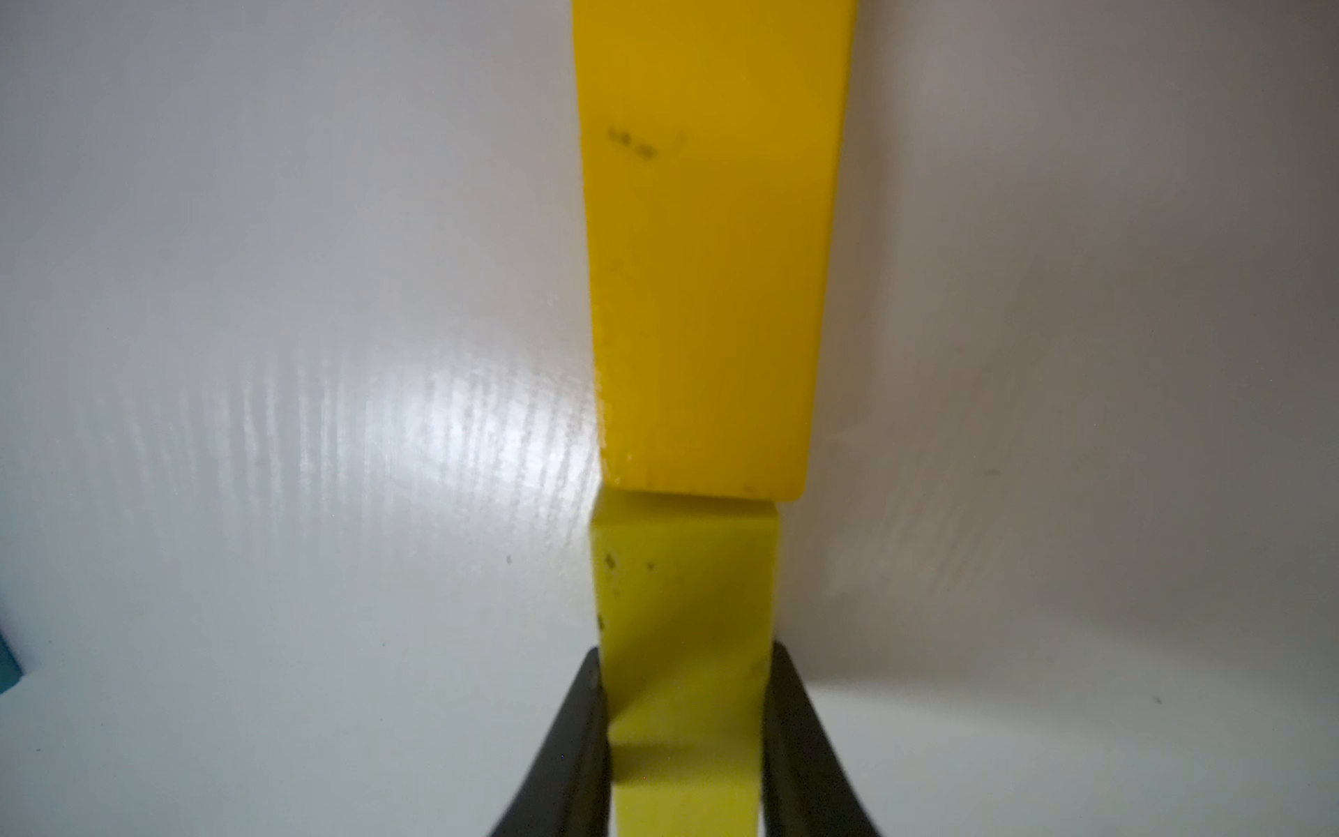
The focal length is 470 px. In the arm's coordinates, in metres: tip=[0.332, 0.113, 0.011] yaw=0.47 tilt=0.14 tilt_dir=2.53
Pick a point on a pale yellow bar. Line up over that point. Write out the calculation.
Pale yellow bar: at (688, 579)
Going straight down, the gripper lands at: (680, 678)
Gap right in the picture ≈ 0.002 m
Gap up in the picture ≈ 0.033 m
Picture right, in the arm's axes = (cos(yaw), sin(yaw)) = (cos(0.47), sin(0.47)) = (0.892, 0.453)
Picture up, in the arm's axes = (-sin(yaw), cos(yaw)) = (-0.453, 0.892)
Move = gap right × picture right + gap up × picture up = 0.002 × (0.892, 0.453) + 0.033 × (-0.453, 0.892) = (-0.013, 0.030) m
Target = tip + move = (0.332, 0.113) + (-0.013, 0.030) = (0.319, 0.143) m
Length of the move = √((-0.013)² + 0.030²) = 0.033 m
Lined up before the move (within 0.02 m)? 0.033 ≥ 0.02, so no
